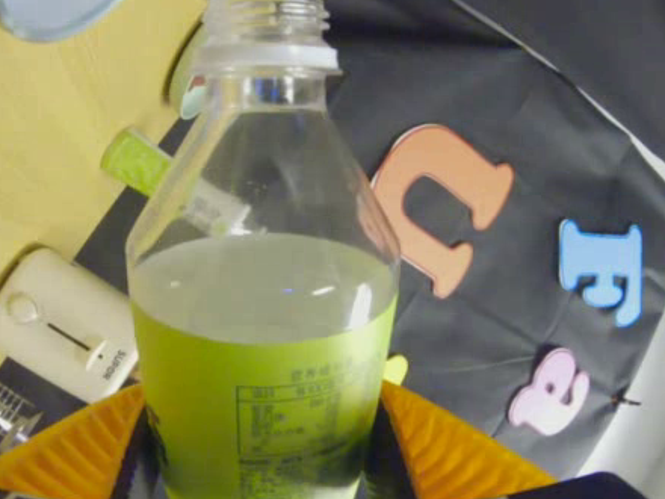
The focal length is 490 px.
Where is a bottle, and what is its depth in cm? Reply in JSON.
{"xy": [265, 295], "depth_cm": 8.8}
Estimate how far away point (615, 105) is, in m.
0.98
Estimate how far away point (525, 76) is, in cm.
97.3
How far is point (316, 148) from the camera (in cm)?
9.7
